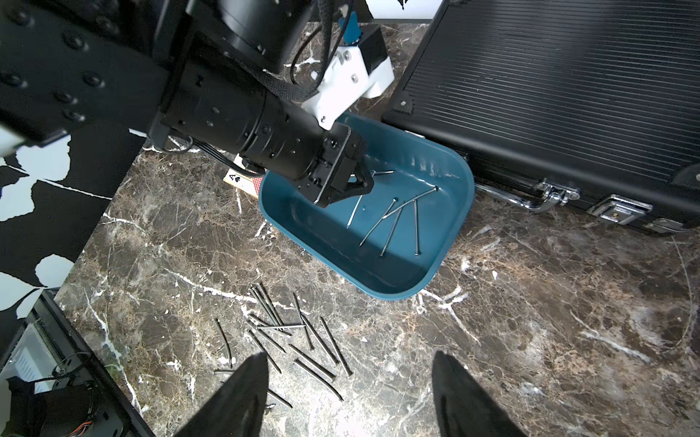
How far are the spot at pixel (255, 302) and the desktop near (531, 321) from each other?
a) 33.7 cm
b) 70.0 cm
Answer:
a) 33.7 cm
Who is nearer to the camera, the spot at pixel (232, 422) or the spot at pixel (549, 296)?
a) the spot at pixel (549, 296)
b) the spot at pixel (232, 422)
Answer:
b) the spot at pixel (232, 422)
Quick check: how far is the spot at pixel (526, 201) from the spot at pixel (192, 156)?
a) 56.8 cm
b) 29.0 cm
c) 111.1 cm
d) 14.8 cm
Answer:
a) 56.8 cm
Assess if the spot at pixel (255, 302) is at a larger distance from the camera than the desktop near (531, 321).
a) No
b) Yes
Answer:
b) Yes
